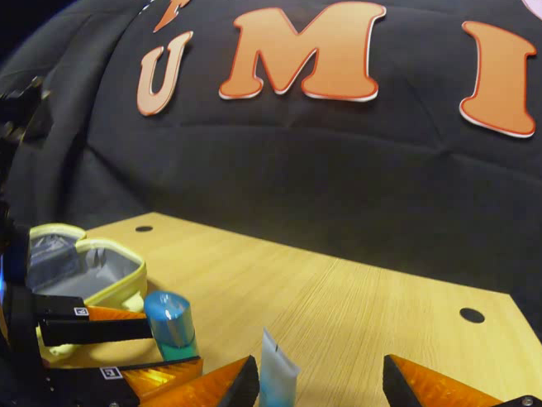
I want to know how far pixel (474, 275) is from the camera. About 16.8 in.
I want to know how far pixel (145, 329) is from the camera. About 7.6 in.
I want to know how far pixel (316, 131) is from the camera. About 20.6 in.
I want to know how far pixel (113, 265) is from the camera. About 16.5 in.
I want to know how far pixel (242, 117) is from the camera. About 23.6 in.
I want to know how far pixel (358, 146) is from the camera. About 19.4 in.
